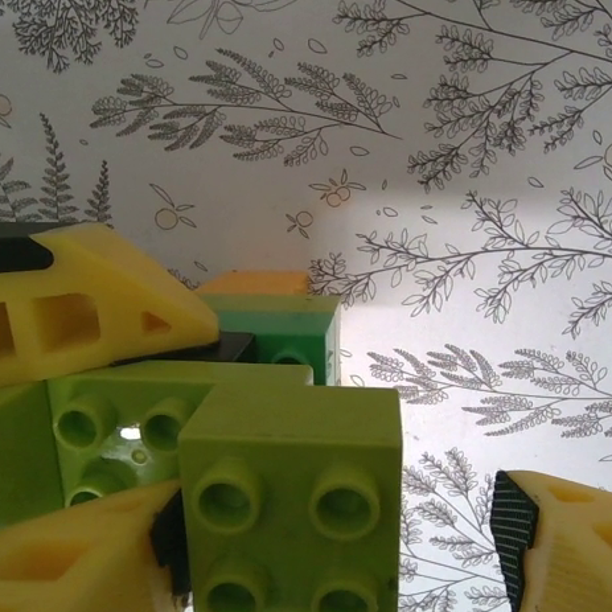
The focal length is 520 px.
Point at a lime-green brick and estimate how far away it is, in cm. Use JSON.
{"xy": [288, 492], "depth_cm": 7.3}
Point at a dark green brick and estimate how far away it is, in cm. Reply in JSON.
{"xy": [288, 331], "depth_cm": 11.7}
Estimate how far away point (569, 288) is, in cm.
18.3
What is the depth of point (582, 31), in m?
0.16
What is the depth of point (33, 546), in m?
0.07
